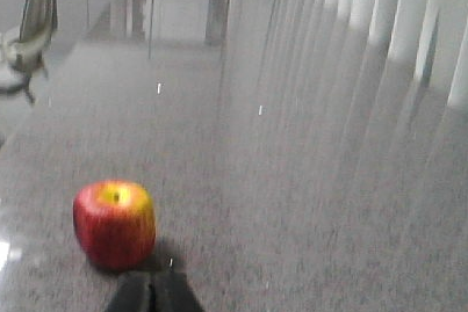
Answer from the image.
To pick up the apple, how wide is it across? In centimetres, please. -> 6.8
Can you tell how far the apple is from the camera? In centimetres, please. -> 46.6
